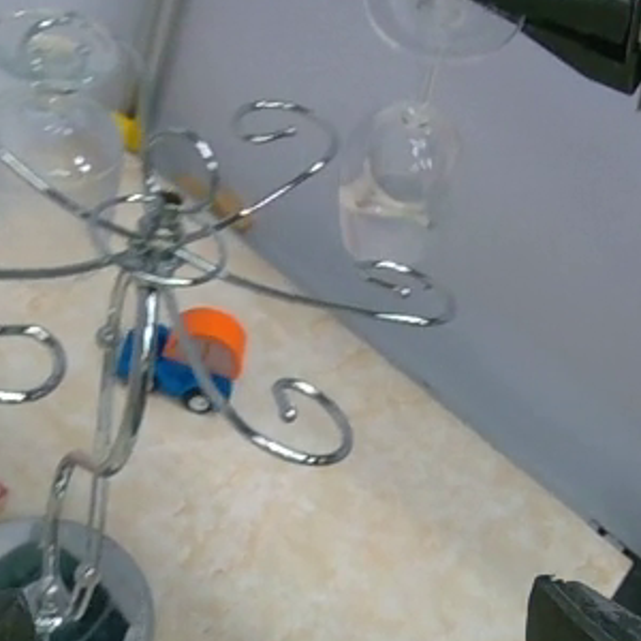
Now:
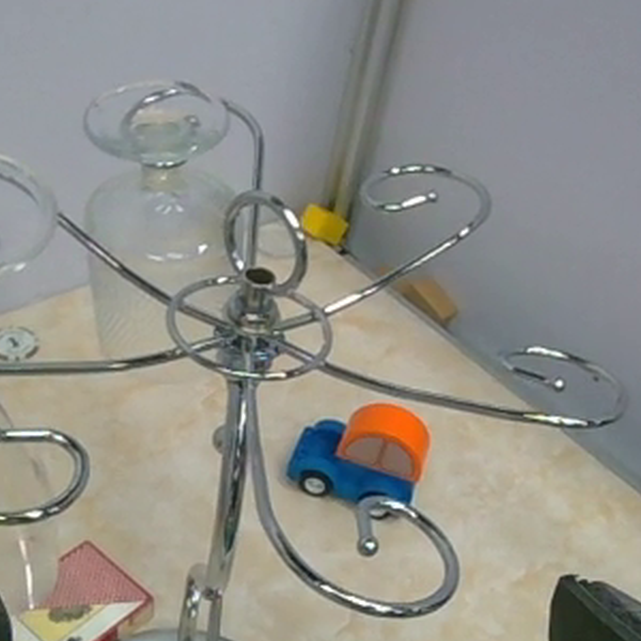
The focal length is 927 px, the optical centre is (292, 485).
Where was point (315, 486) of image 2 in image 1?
hidden
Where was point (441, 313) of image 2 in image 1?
[240, 223]
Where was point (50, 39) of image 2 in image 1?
out of view
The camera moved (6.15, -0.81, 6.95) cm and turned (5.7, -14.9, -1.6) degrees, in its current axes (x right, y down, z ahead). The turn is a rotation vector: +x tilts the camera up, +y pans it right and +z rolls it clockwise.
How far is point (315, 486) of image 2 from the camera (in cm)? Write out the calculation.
Match in image 1: hidden, so can't triangulate
Depth ≈ 69.8 cm
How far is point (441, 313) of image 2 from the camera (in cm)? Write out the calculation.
Match in image 1: (240, 223)
Lens distortion: small
With the camera's turn undone = (240, 223) rotated by (-5.7, 14.9, 1.6) degrees = (488, 318)
Parallax in x = 488 - 441 = 47 px
Pixels from centre = 488 - 292 = 196 px
Depth = (focal length · move right - pixels from centre · move ahead) / parallax = (927 · 6.15 - 196 · 6.95) / 47 = (5701.05 - 1362.2) / 47 = 4338.85 / 47 = 92.3 cm
